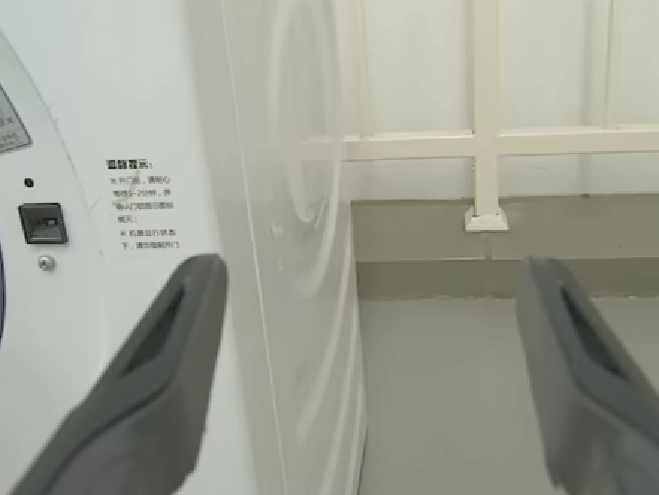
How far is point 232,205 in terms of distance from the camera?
35.5 centimetres

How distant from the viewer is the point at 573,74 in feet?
3.736

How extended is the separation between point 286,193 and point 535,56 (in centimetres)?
81.0

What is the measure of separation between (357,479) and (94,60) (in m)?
0.601

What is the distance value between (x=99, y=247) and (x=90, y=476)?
0.296 meters

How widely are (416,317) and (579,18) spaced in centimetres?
52.7

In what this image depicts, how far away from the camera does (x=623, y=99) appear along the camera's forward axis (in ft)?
3.773

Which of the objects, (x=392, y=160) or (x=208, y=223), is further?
(x=392, y=160)

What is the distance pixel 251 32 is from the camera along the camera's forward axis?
379mm

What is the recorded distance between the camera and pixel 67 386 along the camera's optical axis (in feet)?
1.346

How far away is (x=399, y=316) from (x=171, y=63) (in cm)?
84.7

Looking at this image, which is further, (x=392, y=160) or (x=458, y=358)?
(x=392, y=160)

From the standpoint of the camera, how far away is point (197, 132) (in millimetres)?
319

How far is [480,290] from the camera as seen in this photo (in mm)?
1125

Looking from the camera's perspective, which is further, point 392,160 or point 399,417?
point 392,160

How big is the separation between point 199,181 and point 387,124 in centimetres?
88.2

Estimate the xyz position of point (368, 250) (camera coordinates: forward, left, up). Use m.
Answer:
(1.137, -0.059, -0.002)

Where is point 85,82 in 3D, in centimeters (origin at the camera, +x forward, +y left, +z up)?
(31.4, 10.7, 7.2)

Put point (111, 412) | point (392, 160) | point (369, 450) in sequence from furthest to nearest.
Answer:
point (392, 160)
point (369, 450)
point (111, 412)

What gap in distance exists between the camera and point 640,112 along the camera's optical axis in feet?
3.796

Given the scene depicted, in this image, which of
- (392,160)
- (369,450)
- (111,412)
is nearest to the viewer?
(111,412)

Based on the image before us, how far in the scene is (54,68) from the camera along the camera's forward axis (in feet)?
1.027

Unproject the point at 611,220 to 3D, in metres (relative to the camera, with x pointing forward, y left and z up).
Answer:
(1.226, -0.474, 0.047)
